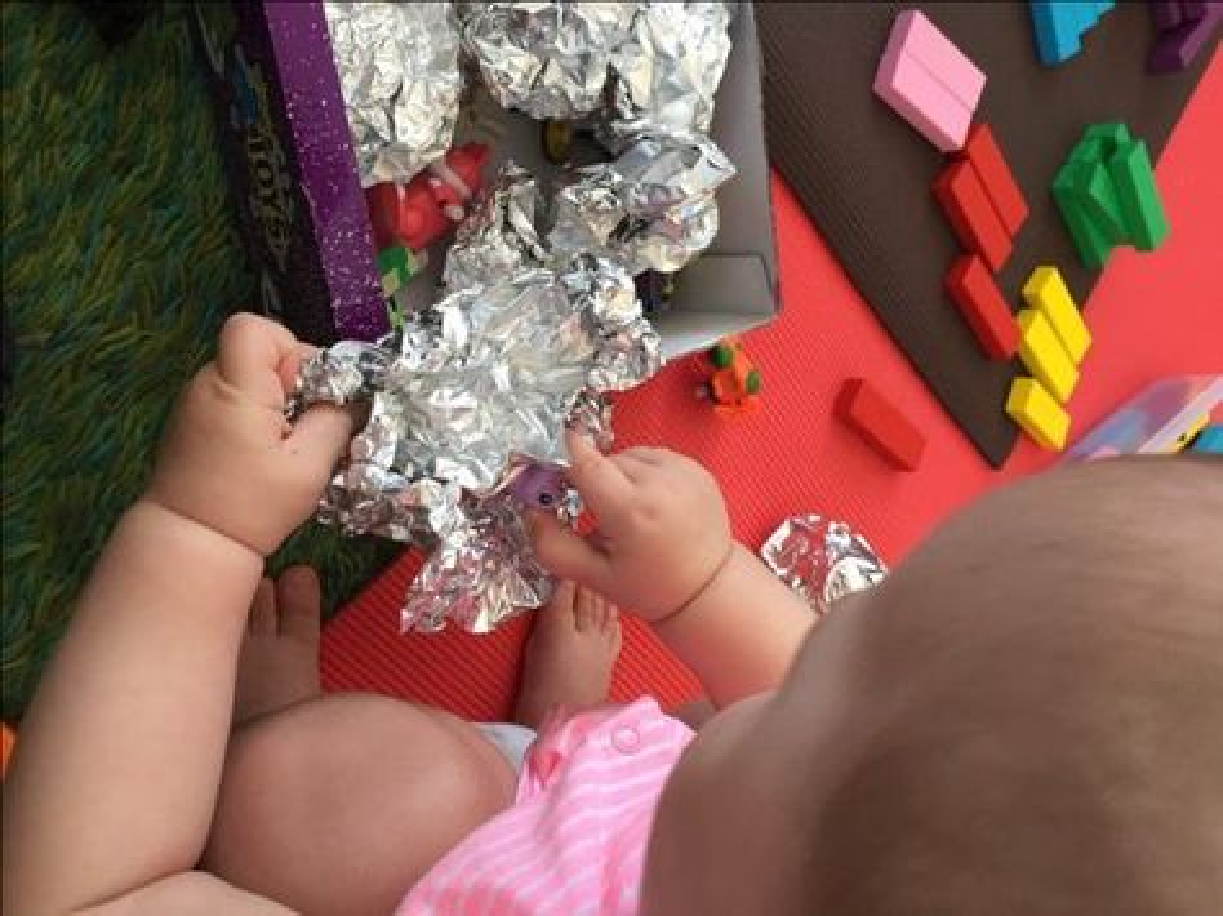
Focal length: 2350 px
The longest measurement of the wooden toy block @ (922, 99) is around 6 cm.
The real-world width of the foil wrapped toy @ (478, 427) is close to 11 cm.
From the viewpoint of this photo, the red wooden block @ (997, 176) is 119 cm away.
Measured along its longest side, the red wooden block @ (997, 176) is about 6 cm.
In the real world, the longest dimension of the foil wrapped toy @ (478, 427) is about 16 cm.
